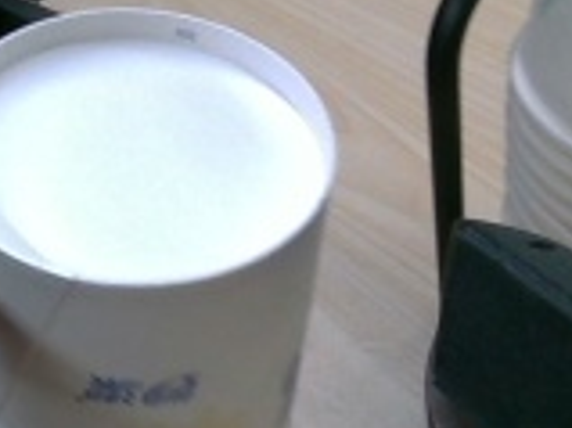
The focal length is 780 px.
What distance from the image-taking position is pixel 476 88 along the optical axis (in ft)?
1.097

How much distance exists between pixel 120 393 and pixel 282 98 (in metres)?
0.047

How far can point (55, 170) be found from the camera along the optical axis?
0.322 ft

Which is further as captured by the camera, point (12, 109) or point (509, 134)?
point (509, 134)

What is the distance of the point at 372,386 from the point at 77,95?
162mm

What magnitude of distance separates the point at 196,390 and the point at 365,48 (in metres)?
0.287

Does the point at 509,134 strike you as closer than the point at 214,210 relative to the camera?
No

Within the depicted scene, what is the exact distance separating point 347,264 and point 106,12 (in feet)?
0.580

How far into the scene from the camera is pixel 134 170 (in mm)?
100

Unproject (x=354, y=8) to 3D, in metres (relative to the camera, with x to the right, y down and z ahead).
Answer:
(0.030, -0.098, 0.392)

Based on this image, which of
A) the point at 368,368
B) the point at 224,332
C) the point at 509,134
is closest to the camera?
the point at 224,332

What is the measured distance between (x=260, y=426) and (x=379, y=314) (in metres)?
0.150

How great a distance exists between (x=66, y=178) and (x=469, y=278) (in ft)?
0.164

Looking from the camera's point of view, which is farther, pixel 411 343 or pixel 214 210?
pixel 411 343

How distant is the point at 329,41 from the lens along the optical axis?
1.235 feet

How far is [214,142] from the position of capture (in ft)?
0.346

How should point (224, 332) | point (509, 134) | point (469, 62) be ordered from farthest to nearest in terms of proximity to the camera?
point (469, 62) → point (509, 134) → point (224, 332)

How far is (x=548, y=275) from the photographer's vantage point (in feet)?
0.293

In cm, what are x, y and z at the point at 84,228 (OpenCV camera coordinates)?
(-2.4, 0.2, 9.2)

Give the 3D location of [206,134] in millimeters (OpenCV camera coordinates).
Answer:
(-11, -11, 107)

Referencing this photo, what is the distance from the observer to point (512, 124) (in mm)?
165

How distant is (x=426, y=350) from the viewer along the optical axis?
0.825 feet

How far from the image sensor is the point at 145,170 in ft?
0.329
